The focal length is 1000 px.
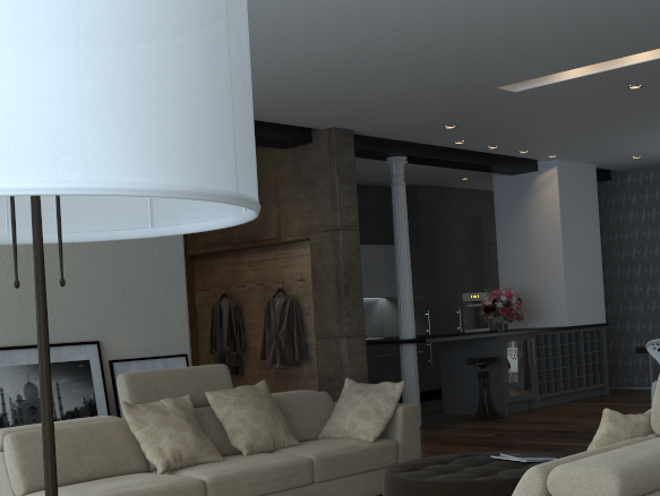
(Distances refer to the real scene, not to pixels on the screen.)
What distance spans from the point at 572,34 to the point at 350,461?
3177 millimetres

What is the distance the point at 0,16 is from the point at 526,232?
11614 mm

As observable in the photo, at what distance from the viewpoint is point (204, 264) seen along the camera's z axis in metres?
11.1

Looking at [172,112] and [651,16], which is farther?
[651,16]

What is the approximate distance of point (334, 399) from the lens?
9494 millimetres

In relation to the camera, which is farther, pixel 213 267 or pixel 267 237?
pixel 213 267

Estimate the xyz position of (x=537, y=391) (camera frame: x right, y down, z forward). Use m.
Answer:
(2.44, 1.68, 11.61)

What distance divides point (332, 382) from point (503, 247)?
13.7 feet

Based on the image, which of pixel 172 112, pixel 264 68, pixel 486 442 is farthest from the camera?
pixel 486 442

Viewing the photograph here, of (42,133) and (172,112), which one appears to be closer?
(42,133)

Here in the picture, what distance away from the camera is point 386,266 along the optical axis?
45.5ft

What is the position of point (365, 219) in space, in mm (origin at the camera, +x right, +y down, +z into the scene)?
(481, -389, 13658)

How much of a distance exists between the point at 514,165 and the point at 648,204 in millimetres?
2426

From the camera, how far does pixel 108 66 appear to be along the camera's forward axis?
1.35 meters

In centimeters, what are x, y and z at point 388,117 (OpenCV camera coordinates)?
(54, -119, 919)

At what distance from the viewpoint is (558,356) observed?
12018 mm

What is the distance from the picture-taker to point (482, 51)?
704cm

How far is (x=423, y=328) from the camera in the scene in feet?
45.1

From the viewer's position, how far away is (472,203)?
14.7 meters

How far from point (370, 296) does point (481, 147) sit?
325 cm

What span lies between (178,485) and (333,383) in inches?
168

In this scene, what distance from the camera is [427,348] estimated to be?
13.7 meters

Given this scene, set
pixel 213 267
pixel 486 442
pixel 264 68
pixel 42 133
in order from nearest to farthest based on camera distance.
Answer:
pixel 42 133 → pixel 264 68 → pixel 486 442 → pixel 213 267
